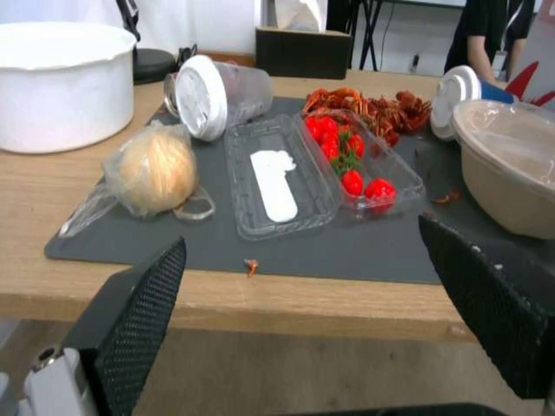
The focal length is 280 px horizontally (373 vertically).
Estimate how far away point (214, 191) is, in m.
0.338
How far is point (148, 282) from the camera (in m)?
0.089
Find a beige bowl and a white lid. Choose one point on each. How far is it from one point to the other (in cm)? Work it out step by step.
Beige bowl: at (507, 140), depth: about 37.0 cm
White lid: at (201, 100), depth: about 38.6 cm
Difference in the image plane: about 40.9 cm
Depth difference = 38.6 - 37.0 = 1.6 cm
Total distance = sqrt(difference in the image plane^2 + depth difference^2) = sqrt(40.9^2 + 1.6^2) = 40.9 cm
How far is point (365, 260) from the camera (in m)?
0.285
